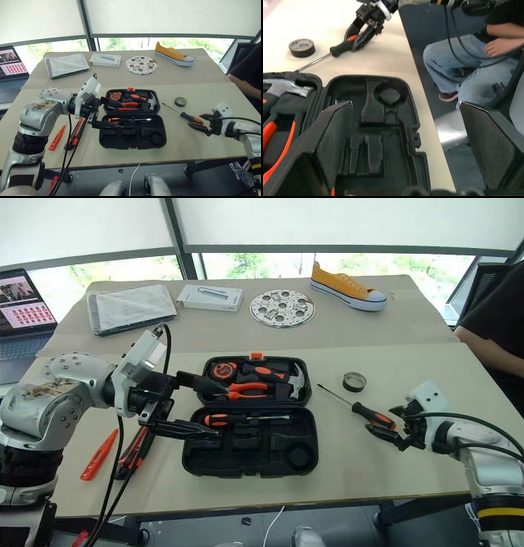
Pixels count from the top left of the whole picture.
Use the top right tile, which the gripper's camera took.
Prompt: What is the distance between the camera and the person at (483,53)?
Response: Estimated at 823 mm.

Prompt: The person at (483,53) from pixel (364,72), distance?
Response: Estimated: 741 mm.

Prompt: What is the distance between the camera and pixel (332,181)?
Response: I'd estimate 72 mm.

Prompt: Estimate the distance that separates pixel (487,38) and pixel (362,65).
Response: About 810 mm, straight-line.

